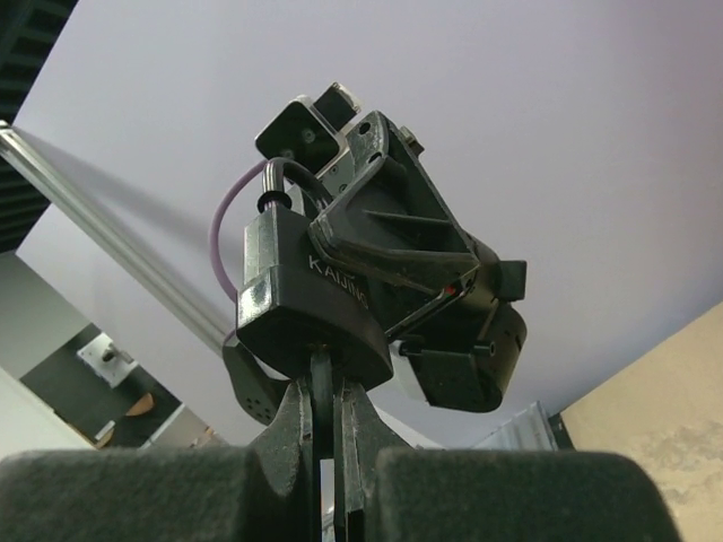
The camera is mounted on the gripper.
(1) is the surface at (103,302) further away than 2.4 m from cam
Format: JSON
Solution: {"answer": false}
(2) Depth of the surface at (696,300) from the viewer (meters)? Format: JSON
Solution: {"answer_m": 0.691}
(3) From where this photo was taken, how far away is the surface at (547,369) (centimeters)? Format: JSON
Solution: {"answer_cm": 76.2}
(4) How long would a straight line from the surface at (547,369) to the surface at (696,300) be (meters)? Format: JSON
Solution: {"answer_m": 0.220}
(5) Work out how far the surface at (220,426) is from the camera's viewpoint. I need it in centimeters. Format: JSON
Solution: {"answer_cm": 101.1}
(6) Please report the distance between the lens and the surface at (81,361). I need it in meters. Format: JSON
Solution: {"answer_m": 1.098}
